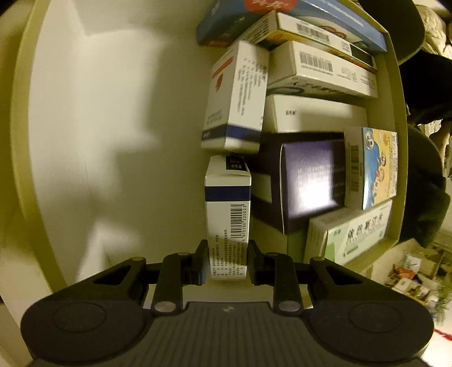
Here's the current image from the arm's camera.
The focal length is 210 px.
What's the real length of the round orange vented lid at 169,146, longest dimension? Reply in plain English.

This photo doesn't show any round orange vented lid.

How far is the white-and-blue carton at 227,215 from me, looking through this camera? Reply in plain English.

Close to 12.1cm.

